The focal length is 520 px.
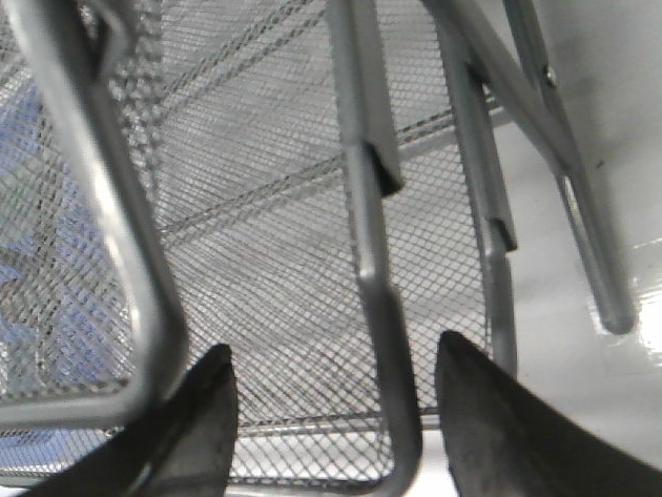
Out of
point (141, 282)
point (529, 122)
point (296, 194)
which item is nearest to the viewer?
point (141, 282)

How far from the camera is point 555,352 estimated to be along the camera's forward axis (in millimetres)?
190

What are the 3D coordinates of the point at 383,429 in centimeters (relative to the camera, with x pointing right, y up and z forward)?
(1.1, -3.9, 11.3)

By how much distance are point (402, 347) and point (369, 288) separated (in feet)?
0.045

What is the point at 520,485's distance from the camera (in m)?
0.069

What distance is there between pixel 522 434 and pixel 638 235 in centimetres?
13.5

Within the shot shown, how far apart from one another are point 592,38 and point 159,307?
0.200m

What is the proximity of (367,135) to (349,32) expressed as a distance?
0.068 ft

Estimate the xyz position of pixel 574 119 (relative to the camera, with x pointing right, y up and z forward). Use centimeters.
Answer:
(9.3, 4.9, 19.8)

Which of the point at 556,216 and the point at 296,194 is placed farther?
the point at 296,194

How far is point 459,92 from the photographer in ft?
0.473

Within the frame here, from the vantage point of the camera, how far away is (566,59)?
20.2 cm

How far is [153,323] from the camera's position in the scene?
6.4 centimetres

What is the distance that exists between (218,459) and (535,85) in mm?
164

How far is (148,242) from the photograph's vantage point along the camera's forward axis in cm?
6.1

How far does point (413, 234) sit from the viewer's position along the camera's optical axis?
23.0 cm

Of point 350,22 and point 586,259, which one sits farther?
point 586,259

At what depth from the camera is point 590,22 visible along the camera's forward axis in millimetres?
199

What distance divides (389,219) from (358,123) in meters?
0.153

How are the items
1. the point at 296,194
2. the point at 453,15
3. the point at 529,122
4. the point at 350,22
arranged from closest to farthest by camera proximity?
the point at 350,22
the point at 453,15
the point at 529,122
the point at 296,194

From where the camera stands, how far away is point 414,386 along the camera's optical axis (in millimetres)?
97

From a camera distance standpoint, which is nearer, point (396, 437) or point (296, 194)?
point (396, 437)

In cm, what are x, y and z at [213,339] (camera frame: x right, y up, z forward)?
(-6.5, -5.1, 28.9)
